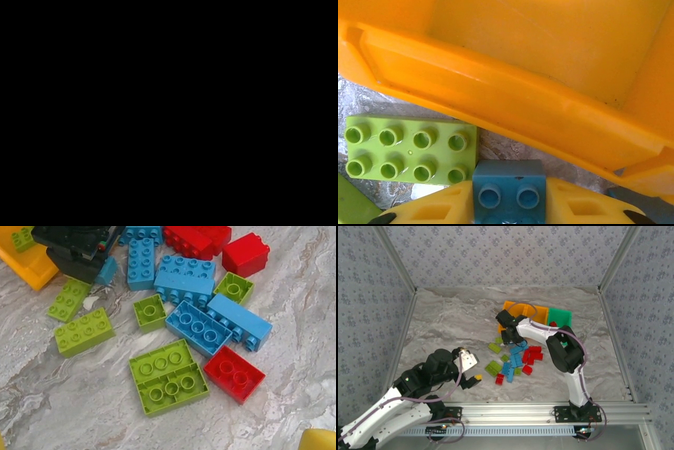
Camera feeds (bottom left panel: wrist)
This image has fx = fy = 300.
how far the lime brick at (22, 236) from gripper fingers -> 16.8 inches.
